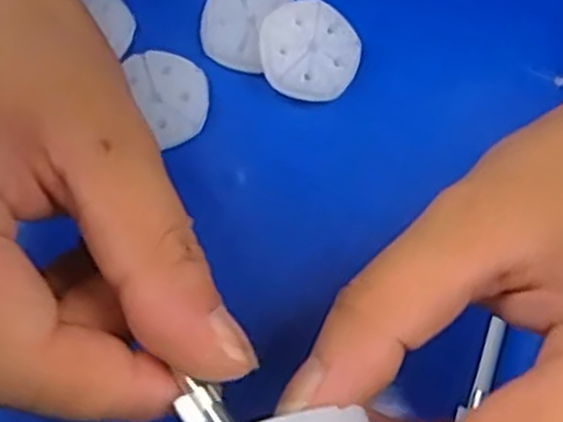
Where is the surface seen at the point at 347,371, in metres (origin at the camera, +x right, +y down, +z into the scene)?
(0.015, 0.033, 0.171)

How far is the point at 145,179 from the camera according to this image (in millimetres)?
181

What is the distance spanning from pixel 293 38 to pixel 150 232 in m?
0.13

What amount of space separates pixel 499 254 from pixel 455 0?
17.3 cm

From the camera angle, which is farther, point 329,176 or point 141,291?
point 329,176

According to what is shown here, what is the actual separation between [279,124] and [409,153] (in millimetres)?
52

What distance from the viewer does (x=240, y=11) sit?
0.30m

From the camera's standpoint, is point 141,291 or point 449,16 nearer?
point 141,291

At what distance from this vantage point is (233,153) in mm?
295

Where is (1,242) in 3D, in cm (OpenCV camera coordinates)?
(-5.4, 0.6, 15.8)

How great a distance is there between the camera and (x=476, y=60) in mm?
306

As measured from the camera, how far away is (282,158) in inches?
11.85

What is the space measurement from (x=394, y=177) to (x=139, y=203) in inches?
5.82

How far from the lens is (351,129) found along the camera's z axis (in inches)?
11.99

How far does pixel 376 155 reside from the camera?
0.999 ft

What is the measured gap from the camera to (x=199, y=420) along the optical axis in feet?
0.56

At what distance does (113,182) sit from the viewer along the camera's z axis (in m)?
0.18

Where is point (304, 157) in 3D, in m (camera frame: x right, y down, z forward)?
(0.010, -0.022, 0.302)

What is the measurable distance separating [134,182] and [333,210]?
0.440 feet

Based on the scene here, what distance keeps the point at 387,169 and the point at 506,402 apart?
0.17 meters
